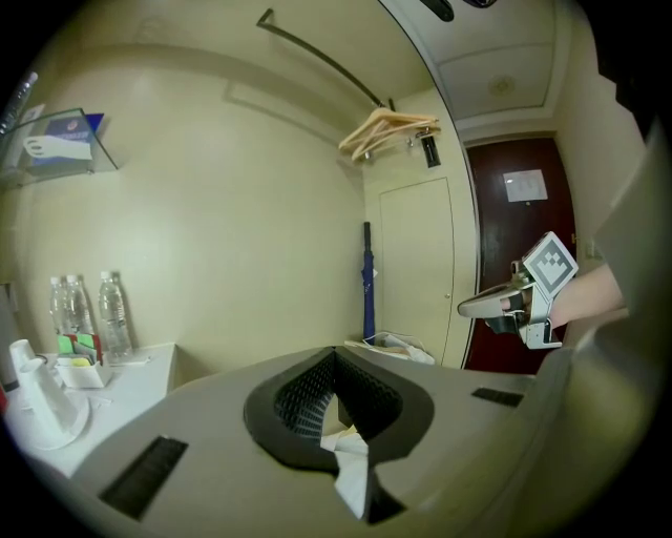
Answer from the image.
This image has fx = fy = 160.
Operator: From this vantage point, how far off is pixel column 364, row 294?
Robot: ~83 cm
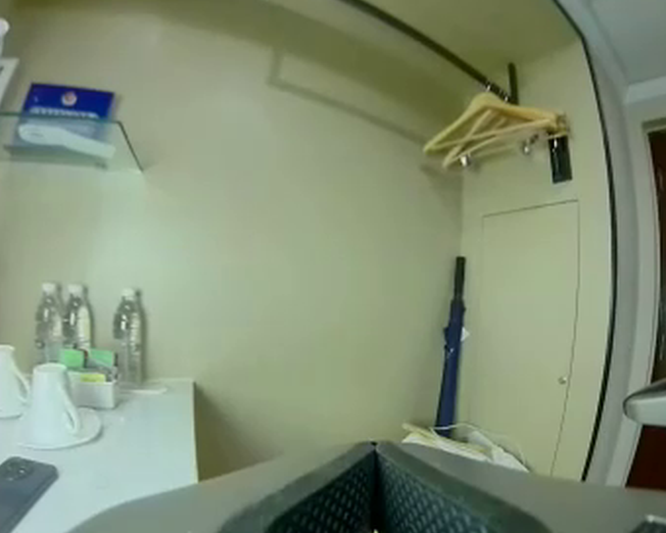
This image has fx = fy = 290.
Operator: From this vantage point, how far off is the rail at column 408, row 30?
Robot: ~67 cm
